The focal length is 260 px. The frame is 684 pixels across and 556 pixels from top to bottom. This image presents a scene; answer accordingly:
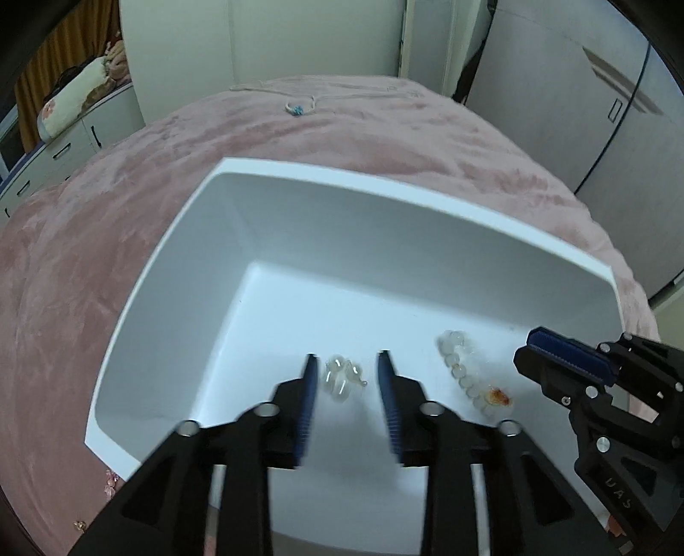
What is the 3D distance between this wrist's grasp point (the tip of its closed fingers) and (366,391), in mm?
58

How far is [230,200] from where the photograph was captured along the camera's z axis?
0.149 metres

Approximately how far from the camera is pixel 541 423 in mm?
160

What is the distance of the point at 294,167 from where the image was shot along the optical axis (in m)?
0.133

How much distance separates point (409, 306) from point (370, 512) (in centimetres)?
16.2

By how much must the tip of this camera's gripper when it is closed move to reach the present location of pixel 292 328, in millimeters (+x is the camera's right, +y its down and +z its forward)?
(-39, -10, 64)

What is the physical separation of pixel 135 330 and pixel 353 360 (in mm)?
143

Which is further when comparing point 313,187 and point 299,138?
point 299,138

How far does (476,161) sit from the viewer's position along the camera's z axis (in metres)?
0.301

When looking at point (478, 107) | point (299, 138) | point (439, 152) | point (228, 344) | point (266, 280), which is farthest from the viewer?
point (478, 107)

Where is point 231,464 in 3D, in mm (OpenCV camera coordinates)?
(-28, 42, 51)

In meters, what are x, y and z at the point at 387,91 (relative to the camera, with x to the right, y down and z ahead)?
(0.086, -0.412, 0.408)

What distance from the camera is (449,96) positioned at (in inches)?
48.92

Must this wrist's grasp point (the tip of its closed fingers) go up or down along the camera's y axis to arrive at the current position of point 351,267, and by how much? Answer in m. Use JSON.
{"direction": "up", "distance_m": 0.055}

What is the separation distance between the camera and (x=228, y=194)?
14.6 centimetres

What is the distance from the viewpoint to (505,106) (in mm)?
1016

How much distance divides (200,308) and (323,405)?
10.6 cm

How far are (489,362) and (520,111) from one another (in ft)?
5.226

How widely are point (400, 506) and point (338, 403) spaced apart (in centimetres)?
9.2

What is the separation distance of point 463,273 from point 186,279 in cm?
17.3

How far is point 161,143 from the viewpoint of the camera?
0.288m

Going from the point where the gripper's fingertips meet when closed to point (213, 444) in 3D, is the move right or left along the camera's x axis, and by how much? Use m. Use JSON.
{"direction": "left", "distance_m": 0.039}

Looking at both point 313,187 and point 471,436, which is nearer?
point 471,436

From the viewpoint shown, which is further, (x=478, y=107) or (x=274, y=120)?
(x=478, y=107)

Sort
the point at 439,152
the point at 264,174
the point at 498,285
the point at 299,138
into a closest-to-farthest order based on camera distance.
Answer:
1. the point at 264,174
2. the point at 498,285
3. the point at 299,138
4. the point at 439,152

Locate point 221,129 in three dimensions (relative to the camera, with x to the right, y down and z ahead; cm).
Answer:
(-17.8, -23.9, 29.3)

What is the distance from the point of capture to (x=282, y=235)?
177mm
